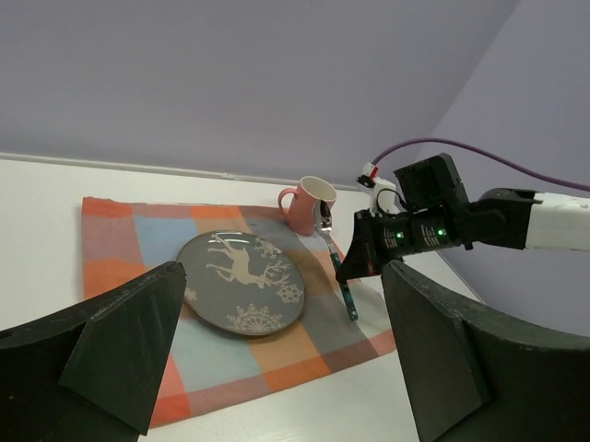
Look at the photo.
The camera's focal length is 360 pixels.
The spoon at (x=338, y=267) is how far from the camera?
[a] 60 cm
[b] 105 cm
a
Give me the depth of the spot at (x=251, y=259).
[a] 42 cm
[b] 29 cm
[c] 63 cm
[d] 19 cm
c
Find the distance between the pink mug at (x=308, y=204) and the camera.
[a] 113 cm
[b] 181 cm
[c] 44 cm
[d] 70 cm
d
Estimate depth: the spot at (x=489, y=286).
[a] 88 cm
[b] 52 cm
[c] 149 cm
a
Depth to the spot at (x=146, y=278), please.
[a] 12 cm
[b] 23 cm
a
